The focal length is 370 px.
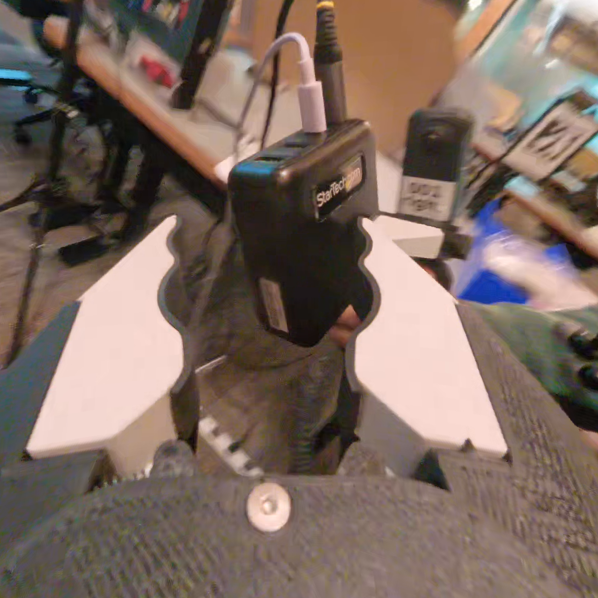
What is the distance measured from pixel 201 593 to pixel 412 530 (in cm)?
2.7

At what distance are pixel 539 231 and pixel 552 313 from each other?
12.279 ft

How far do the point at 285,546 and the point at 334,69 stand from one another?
0.14 m

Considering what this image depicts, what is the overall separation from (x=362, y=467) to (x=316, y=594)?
0.72 inches

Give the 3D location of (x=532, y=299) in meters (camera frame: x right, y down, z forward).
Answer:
(0.417, -0.006, 0.705)

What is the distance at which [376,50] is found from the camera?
52.0cm

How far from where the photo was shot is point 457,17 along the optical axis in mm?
441

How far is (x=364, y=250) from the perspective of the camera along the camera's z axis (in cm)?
11.7

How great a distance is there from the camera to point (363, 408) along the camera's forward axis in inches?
2.95

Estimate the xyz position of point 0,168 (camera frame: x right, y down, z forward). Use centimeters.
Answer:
(-115.3, -50.8, 129.4)

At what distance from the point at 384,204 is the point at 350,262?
26.85 inches

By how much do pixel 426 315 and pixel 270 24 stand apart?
688mm

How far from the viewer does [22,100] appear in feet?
5.30

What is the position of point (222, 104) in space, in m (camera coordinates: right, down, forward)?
(-0.186, -0.482, 0.843)

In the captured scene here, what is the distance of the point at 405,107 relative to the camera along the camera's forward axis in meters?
0.56

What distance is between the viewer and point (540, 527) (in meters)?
0.06

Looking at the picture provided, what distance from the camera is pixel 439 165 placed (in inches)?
10.49

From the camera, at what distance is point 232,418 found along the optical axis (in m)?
1.18
